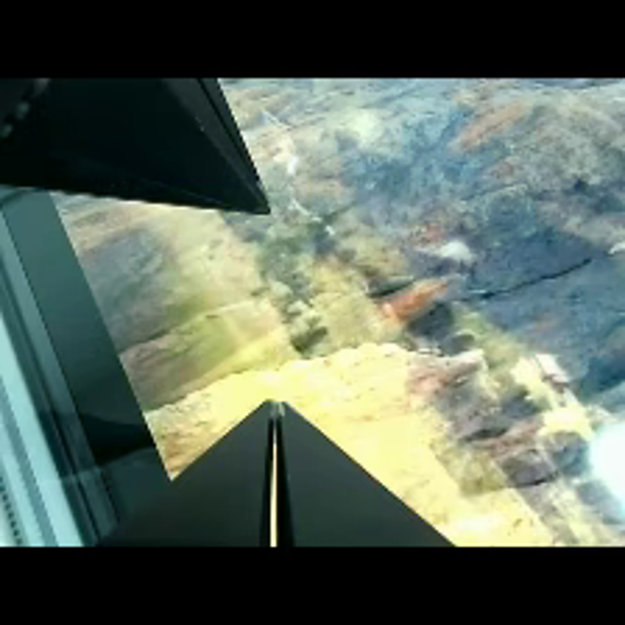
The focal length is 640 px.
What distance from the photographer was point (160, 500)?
0.15m

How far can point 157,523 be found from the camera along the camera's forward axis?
0.15 m

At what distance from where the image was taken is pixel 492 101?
45.1cm

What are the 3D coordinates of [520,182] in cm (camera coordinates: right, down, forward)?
(16.6, -10.9, 42.5)

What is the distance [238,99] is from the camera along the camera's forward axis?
19.53 inches

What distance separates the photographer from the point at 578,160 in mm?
422

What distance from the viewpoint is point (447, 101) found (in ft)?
1.50

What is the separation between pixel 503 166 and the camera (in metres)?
0.43

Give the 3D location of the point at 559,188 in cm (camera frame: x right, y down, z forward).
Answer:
(18.8, -10.4, 41.8)

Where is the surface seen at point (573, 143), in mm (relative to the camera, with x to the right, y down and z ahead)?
(201, -135, 427)

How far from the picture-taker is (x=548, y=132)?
17.09 inches

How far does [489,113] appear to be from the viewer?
1.473 feet
